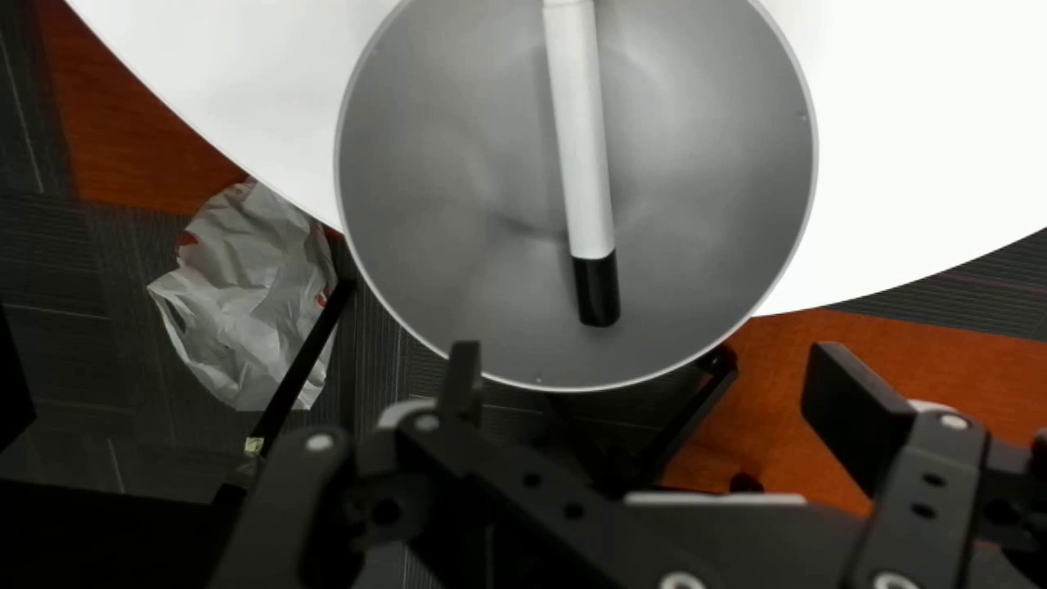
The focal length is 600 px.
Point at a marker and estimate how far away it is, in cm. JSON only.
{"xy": [582, 155], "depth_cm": 23.9}
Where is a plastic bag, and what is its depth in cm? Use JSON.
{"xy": [253, 303], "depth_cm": 92.4}
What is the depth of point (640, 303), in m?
0.28
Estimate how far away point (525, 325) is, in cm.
27.5
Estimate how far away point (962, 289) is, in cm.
121.4
